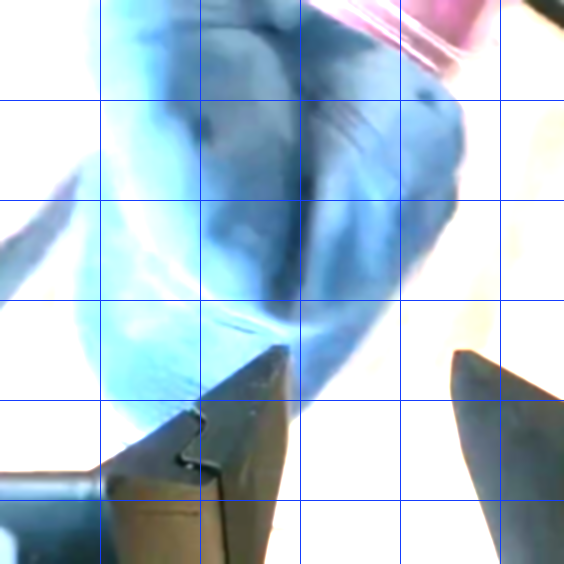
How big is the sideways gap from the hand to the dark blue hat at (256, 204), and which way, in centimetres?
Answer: Left 4.1 centimeters.
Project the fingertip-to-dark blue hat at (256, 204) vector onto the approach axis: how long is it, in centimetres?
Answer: 9.2 centimeters.
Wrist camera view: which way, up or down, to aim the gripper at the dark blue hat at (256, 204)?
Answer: Up.
